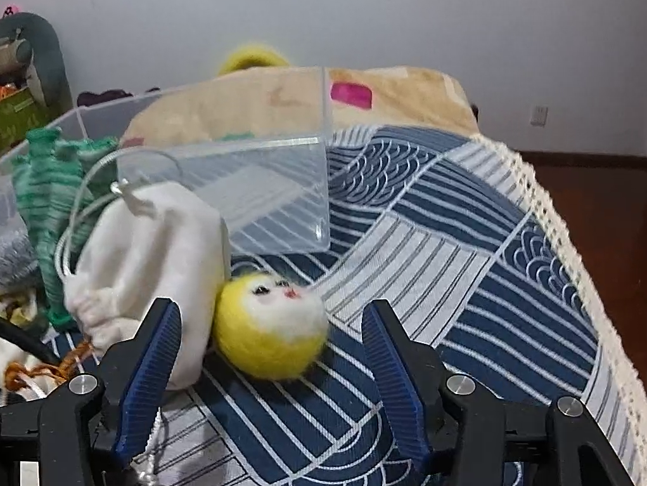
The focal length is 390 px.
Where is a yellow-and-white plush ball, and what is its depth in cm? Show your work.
Position in the image: (270, 332)
Edge pixels: (215, 303), (321, 352)
Span in pixels = √((321 − 215)² + (352 − 303)²) = 117 px
Real span ≈ 4.5 cm
Distance from the camera = focal length × real span / span in pixels = 390 × 4.5 / 117 = 15.0 cm
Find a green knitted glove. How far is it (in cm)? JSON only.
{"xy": [52, 199], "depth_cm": 18.8}
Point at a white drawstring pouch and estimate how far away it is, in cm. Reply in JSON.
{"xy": [153, 262], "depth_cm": 15.0}
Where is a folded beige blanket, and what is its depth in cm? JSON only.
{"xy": [407, 98], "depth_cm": 73.9}
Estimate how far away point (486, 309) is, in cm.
15.4
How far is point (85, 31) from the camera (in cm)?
149.8
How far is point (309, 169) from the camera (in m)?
0.19
